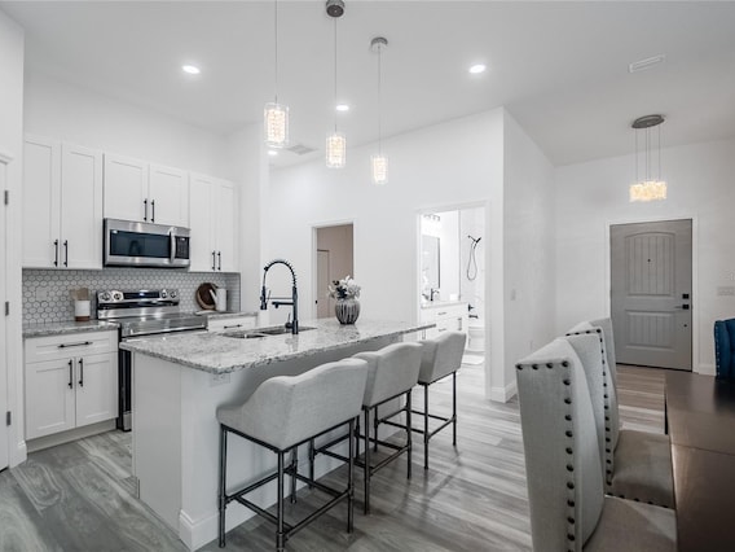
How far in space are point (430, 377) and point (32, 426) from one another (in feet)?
9.46

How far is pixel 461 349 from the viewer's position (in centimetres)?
304

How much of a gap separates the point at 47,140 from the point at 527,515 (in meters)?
4.32

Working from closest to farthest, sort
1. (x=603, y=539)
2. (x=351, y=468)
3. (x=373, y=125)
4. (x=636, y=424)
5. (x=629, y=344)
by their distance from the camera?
(x=603, y=539), (x=351, y=468), (x=636, y=424), (x=373, y=125), (x=629, y=344)

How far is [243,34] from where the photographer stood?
9.73ft

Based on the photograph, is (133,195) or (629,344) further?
(629,344)

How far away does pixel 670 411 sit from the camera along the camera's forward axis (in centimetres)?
159

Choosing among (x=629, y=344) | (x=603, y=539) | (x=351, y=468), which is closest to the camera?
(x=603, y=539)

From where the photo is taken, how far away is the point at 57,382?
3016mm

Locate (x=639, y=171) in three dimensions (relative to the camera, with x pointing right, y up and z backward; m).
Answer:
(3.79, 1.45, -5.76)

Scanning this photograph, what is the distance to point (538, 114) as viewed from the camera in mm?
4436

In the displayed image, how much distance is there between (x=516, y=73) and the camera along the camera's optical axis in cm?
355

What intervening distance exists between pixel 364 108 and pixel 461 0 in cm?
172

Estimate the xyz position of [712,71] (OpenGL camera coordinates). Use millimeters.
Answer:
(2978, 1763, -3588)

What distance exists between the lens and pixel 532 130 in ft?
16.0

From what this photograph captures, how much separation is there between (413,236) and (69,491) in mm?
3795

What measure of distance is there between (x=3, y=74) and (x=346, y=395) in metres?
3.10

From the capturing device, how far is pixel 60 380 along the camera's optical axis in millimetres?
3028

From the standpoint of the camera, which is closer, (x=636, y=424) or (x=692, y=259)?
(x=636, y=424)

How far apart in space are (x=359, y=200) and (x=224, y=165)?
68.0 inches

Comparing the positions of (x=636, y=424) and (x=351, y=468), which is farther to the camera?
(x=636, y=424)

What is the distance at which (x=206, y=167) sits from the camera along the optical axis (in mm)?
4803

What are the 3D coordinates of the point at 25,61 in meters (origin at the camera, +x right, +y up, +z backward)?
(-2.84, 1.78, -3.30)
